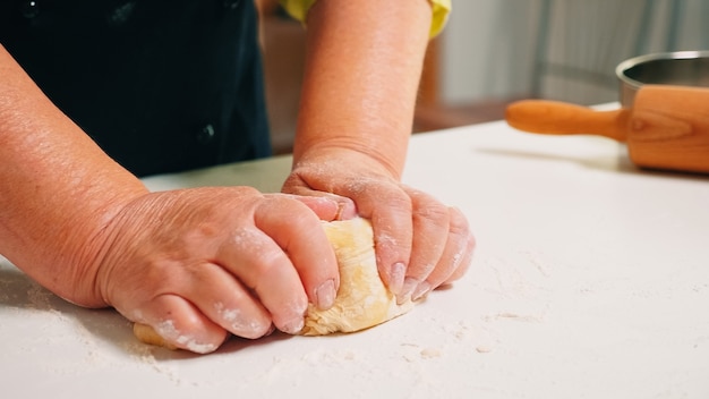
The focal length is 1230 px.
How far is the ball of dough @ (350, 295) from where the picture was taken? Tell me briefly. 27.5 in.
